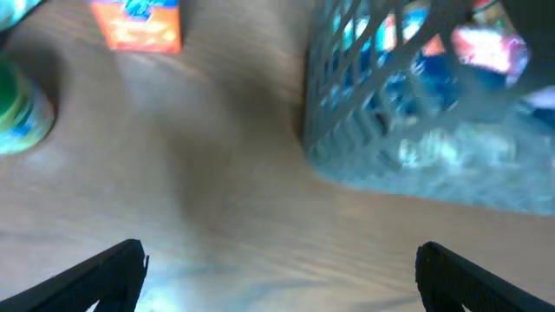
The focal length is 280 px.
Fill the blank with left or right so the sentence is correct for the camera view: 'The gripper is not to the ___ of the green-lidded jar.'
left
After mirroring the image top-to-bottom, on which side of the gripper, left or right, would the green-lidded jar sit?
left
